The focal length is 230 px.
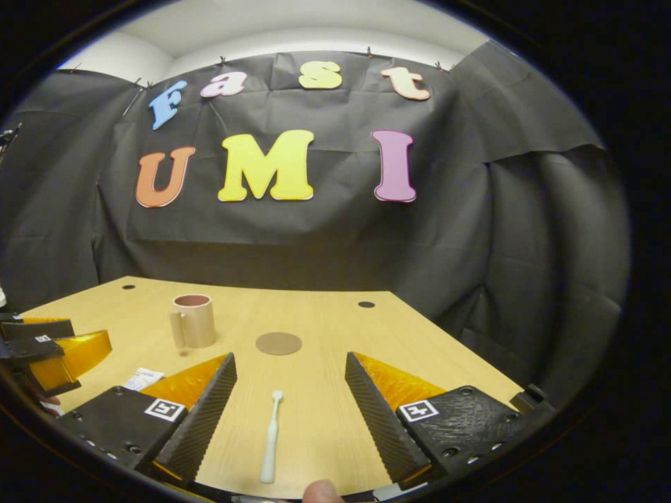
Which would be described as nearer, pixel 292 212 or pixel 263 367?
pixel 263 367

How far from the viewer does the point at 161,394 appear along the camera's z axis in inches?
2.46

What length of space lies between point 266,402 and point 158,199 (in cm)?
97.0

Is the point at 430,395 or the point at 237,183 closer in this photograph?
the point at 430,395

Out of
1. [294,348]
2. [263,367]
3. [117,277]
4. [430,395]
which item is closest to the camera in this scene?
[430,395]

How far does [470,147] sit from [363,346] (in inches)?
36.21

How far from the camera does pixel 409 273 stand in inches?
31.07

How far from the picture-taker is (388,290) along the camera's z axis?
2.704ft

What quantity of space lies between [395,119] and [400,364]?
36.77 inches

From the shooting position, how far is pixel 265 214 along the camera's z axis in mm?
760

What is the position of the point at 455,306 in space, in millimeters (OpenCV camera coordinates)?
(468, 227, 750)

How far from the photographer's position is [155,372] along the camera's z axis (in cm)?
21.5

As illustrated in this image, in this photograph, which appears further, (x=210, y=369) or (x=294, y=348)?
(x=294, y=348)

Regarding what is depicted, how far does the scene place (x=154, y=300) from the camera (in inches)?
20.20

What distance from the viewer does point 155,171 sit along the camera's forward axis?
0.723 m

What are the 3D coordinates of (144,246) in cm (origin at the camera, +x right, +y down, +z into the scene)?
(-80.5, -3.1, 70.3)

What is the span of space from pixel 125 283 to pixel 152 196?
1.495 feet

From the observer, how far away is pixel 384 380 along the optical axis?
0.106 meters

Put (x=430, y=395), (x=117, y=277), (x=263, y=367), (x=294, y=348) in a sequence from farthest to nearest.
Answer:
1. (x=117, y=277)
2. (x=294, y=348)
3. (x=263, y=367)
4. (x=430, y=395)

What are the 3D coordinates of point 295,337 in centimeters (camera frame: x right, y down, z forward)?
(-7.9, 20.4, 43.3)

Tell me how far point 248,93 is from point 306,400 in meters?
1.255

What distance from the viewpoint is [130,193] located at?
704mm

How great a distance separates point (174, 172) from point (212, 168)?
0.201 meters
